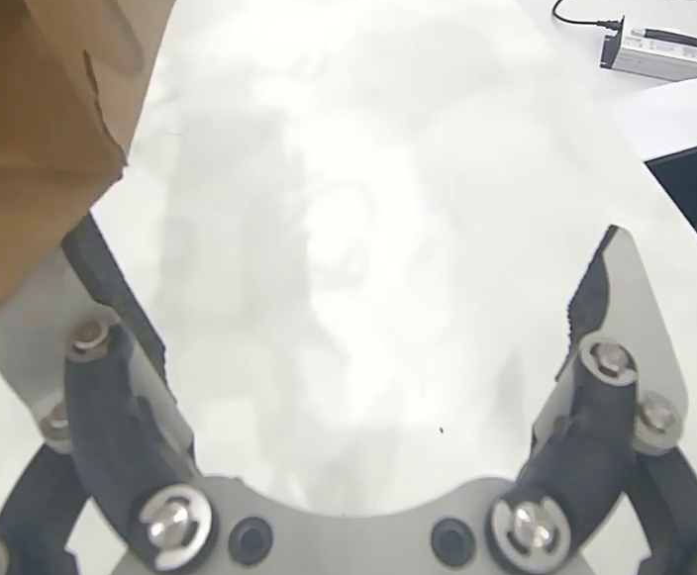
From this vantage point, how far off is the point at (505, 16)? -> Roughly 36.4 centimetres.
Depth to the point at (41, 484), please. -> It's 8.1 centimetres away.
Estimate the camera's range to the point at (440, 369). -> The point at (440, 369) sits about 24.5 centimetres away.
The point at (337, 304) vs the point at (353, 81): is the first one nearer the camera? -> Yes.
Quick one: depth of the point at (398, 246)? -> I'd say 27.7 centimetres.
